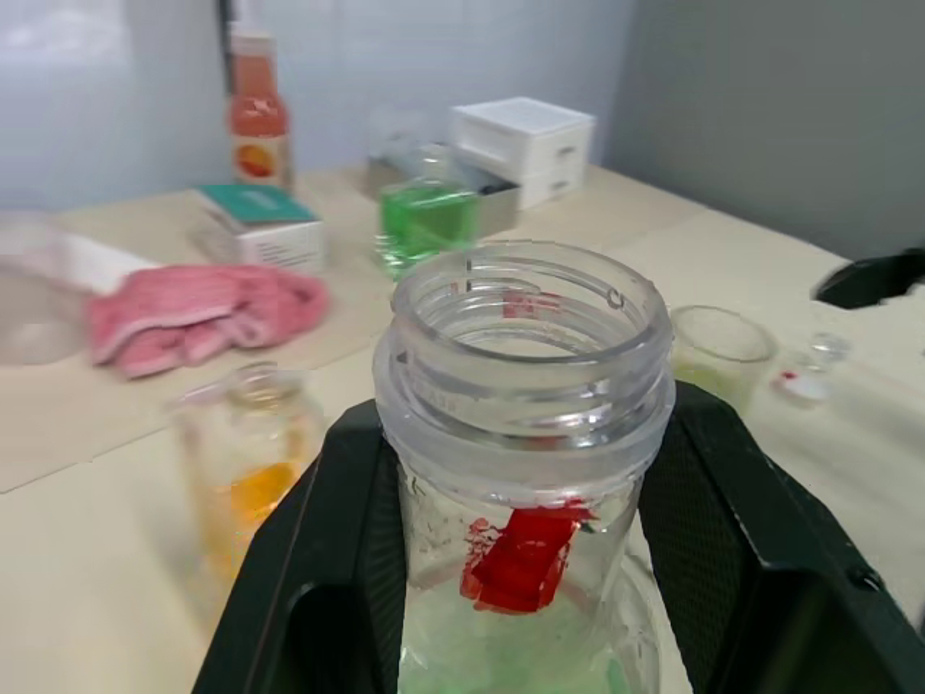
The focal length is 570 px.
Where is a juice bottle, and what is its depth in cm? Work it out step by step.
Location: (257, 116)
Opposite edges: (229, 108), (285, 104)
Span in pixels = √((285 − 229)² + (108 − 104)²) = 56 px
Physical span ≈ 5.9 cm
Distance = focal length × physical span / span in pixels = 570 × 5.9 / 56 = 60.1 cm
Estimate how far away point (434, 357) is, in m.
0.064
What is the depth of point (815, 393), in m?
0.476
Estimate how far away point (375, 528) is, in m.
0.063
